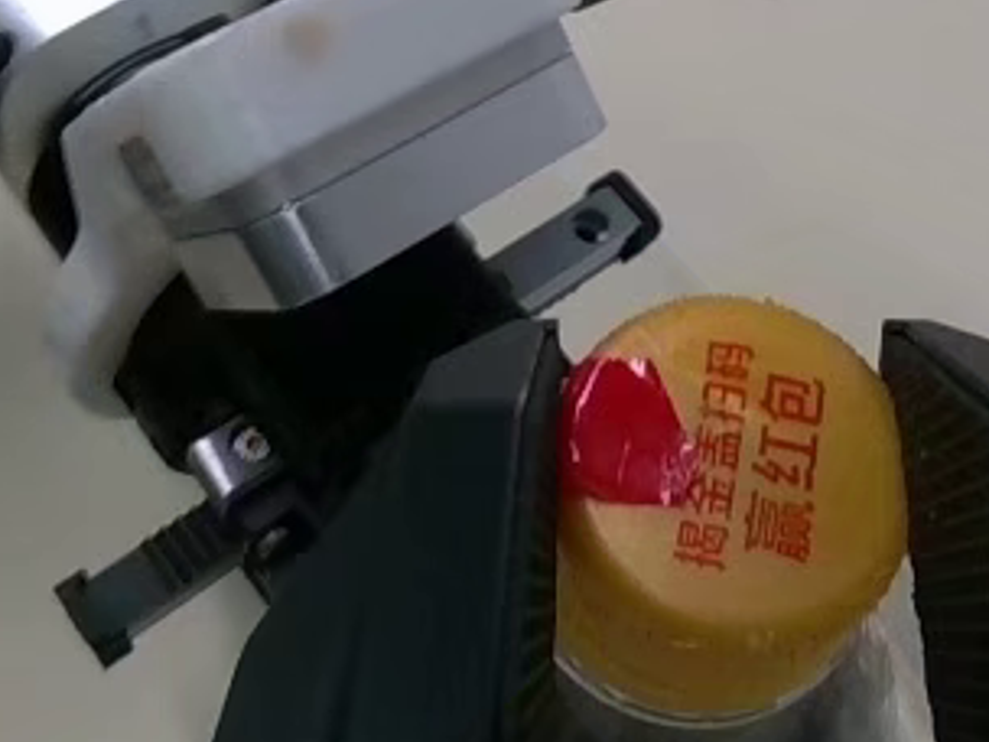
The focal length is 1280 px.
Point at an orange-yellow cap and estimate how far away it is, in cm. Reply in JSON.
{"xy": [707, 606], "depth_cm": 8.5}
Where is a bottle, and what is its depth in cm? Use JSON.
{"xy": [733, 535], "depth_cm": 8.7}
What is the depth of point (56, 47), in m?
0.174
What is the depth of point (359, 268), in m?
0.134
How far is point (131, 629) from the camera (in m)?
0.170
